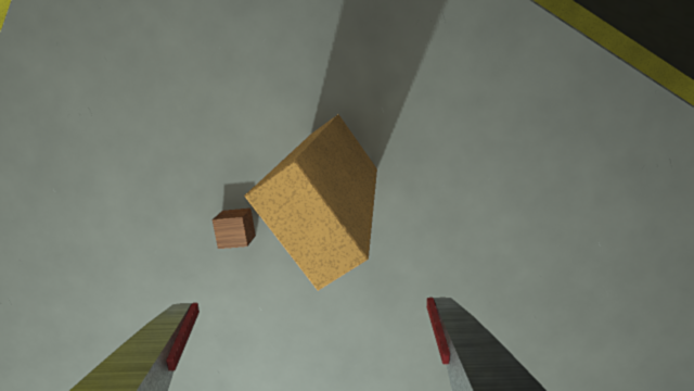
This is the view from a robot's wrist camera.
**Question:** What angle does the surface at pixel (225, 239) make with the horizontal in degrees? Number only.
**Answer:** 0

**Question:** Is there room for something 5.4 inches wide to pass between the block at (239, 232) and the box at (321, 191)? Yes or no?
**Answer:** No.

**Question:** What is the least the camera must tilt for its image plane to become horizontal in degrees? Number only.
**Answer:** 16

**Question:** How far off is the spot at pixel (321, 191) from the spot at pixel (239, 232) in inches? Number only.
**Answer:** 9.3

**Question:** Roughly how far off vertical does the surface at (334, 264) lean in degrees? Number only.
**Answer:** 90

